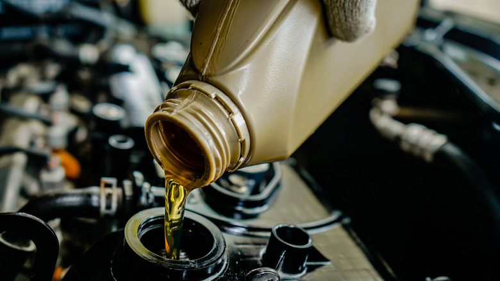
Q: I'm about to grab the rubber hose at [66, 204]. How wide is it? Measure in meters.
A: Approximately 0.016 m.
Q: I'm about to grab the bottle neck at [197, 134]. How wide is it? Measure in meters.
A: Approximately 0.050 m.
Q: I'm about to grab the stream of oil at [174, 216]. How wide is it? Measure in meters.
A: Approximately 0.011 m.
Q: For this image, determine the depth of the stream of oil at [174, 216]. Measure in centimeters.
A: It's 33.0 cm away.
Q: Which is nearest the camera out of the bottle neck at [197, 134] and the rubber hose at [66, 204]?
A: It looks like the bottle neck is nearer.
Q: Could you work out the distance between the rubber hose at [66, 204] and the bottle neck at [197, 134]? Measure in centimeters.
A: Around 13.3 cm, point to point.
